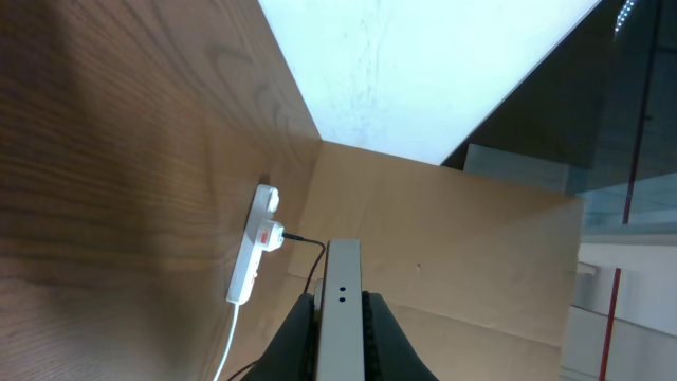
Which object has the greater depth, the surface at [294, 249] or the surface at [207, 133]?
surface at [294, 249]
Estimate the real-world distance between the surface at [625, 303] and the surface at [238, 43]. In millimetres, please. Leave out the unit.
3252
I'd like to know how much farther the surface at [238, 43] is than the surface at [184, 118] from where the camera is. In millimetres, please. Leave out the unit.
72
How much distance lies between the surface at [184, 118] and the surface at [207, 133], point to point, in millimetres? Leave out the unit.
52
